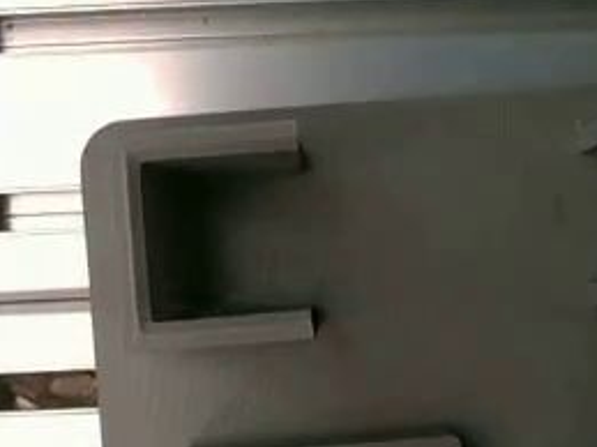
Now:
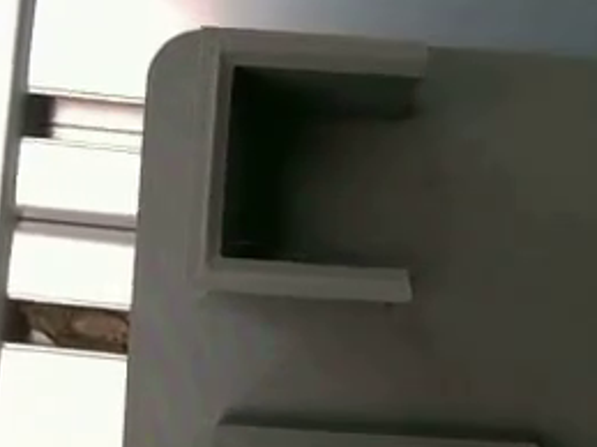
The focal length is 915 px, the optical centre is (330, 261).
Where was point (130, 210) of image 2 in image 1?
[83, 283]
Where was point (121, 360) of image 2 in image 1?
[93, 413]
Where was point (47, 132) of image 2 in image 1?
[5, 224]
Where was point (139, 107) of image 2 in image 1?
[78, 193]
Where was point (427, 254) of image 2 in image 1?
[342, 285]
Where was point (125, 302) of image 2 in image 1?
[90, 363]
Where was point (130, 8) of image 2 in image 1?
[59, 108]
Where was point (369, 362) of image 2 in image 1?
[306, 385]
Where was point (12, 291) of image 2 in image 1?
out of view
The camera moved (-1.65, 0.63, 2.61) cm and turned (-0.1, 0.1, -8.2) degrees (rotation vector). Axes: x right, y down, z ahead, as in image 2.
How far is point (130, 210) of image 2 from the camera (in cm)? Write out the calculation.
In image 1: (83, 283)
Lens distortion: small
Without the rotation = (83, 283) rotated by (0.1, -0.1, 8.2) degrees = (81, 246)
Shift in x = 81 - 130 = -49 px
Pixels from centre = 81 - 330 = -249 px
Depth = (focal length × move right - pixels from centre × move ahead) / shift = (915 × (-1.65) - (-249) × 2.61) / (-49) = (-1509.75 - (-649.89)) / (-49) = -859.86 / (-49) = 17.5 cm
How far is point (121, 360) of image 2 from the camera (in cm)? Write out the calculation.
In image 1: (93, 413)
Lens distortion: small
Without the rotation = (93, 413) rotated by (0.1, -0.1, 8.2) degrees = (72, 376)
Shift in x = 72 - 121 = -49 px
Pixels from centre = 72 - 330 = -258 px
Depth = (focal length × move right - pixels from centre × move ahead) / shift = (915 × (-1.65) - (-258) × 2.61) / (-49) = (-1509.75 - (-673.38)) / (-49) = -836.37 / (-49) = 17.1 cm
